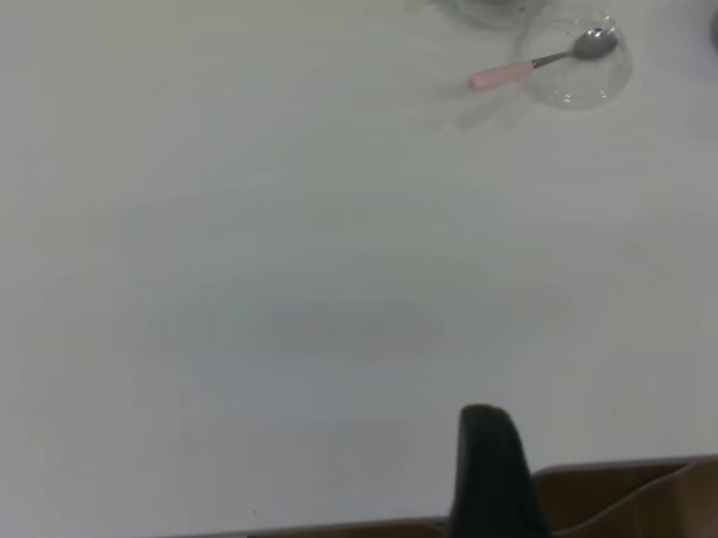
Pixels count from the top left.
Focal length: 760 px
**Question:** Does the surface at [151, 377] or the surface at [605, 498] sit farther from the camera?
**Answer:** surface at [605, 498]

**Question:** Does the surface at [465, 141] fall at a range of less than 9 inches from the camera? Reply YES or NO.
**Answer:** NO.

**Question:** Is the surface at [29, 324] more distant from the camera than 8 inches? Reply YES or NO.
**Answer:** YES.

